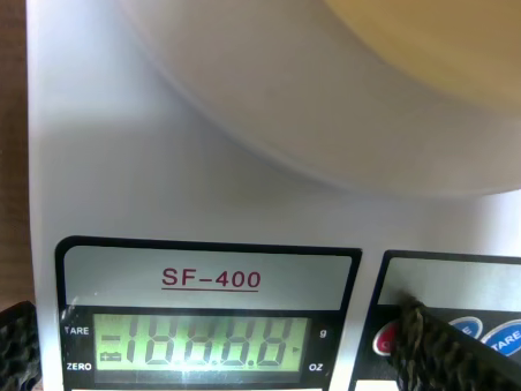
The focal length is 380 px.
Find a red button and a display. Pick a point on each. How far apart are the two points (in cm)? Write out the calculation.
Red button: at (386, 335), depth ≈ 9.5 cm
Display: at (145, 343), depth ≈ 8.9 cm
Offset across the image ≈ 6.0 cm
Depth offset = 9.5 - 8.9 = 0.6 cm
Straight-line distance = sqrt(offset across the image^2 + depth offset^2) = sqrt(6.0^2 + 0.6^2) = 6.0 cm
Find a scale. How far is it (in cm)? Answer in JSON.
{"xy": [225, 269], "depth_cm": 8.4}
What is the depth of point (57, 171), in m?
0.075
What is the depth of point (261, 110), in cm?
6.9
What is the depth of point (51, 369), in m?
0.089
